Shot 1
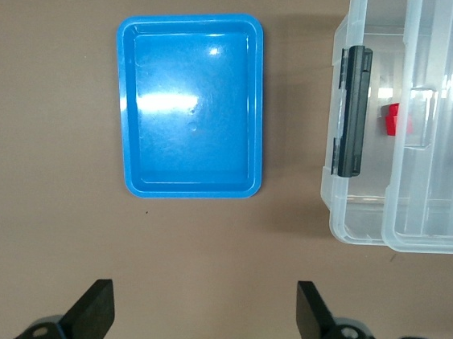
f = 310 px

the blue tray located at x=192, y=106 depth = 60.8 cm.
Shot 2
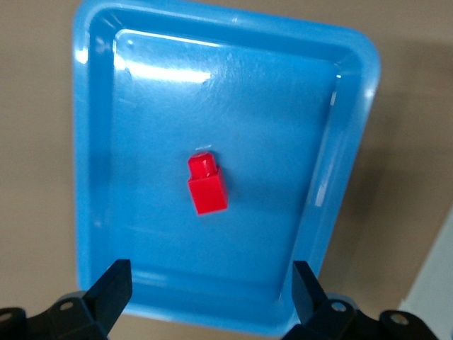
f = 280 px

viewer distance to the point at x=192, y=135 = 28.0 cm.
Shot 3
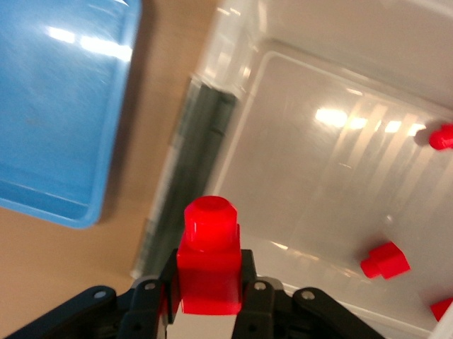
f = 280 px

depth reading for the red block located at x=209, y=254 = 13.1 cm.
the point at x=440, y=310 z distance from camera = 42.7 cm.
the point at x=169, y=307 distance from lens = 12.5 cm.
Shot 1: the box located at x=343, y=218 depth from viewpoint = 45.9 cm.
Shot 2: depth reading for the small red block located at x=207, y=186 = 26.1 cm.
